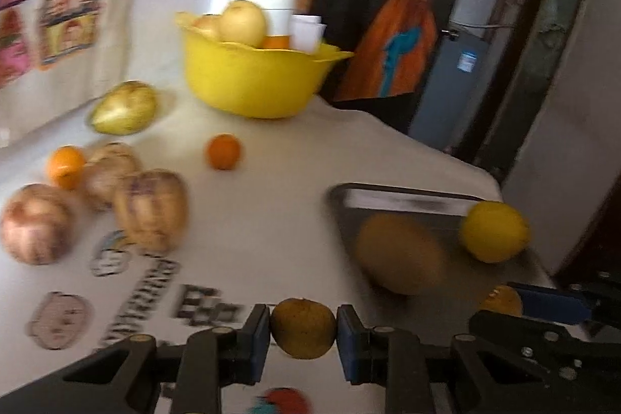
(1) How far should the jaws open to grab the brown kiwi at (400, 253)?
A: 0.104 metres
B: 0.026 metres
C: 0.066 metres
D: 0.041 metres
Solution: C
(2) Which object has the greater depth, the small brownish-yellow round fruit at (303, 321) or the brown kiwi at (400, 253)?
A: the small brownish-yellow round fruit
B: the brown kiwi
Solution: B
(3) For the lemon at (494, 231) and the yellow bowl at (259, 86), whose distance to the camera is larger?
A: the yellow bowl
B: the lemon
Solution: A
